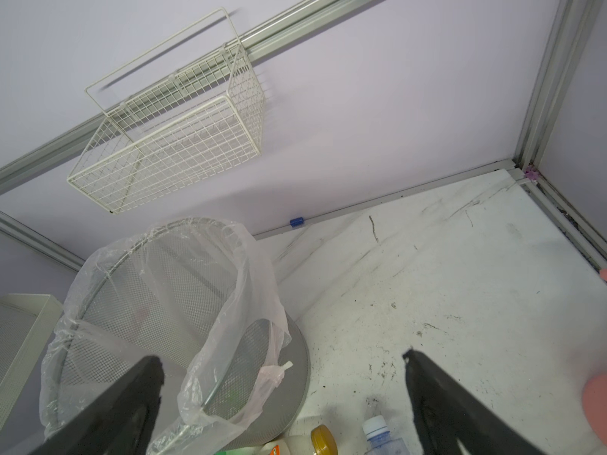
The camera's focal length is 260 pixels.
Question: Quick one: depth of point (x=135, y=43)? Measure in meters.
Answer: About 0.353 m

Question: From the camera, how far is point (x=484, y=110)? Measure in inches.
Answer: About 19.8 in

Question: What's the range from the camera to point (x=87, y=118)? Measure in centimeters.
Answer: About 42.5 cm

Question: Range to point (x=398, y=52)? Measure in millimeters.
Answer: About 410 mm

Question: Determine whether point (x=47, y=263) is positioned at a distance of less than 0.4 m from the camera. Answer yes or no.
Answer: No

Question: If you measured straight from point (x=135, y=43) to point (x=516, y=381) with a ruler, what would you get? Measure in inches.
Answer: About 27.6 in

